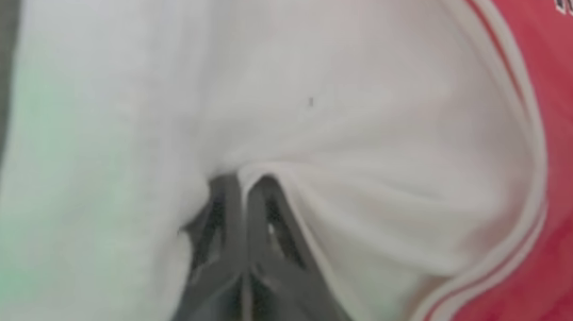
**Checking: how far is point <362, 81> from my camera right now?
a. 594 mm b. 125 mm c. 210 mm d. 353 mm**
b. 125 mm

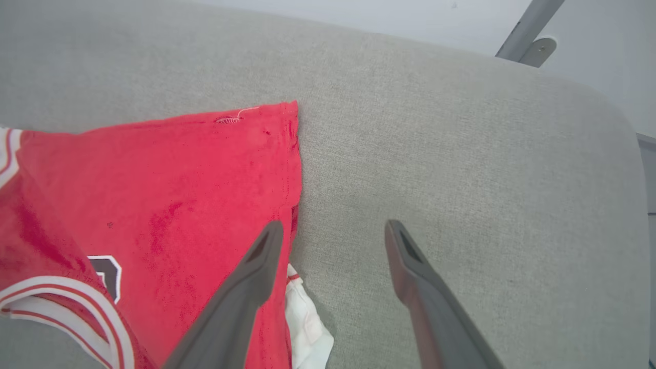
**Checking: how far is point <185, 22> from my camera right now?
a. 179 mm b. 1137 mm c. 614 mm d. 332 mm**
d. 332 mm

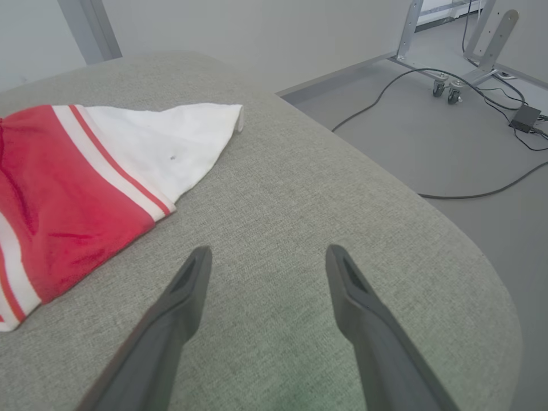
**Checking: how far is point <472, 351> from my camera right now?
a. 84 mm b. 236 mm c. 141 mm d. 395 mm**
c. 141 mm

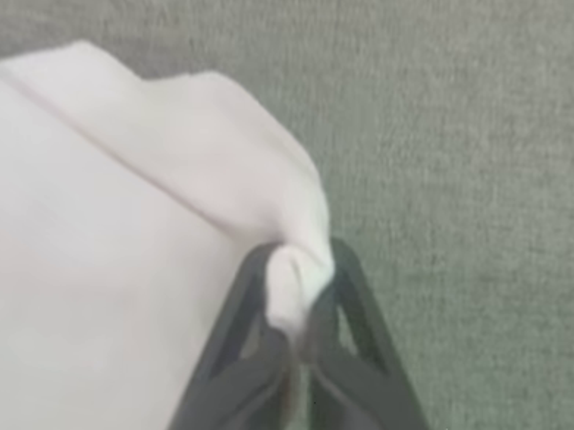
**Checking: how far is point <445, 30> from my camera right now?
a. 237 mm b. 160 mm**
b. 160 mm

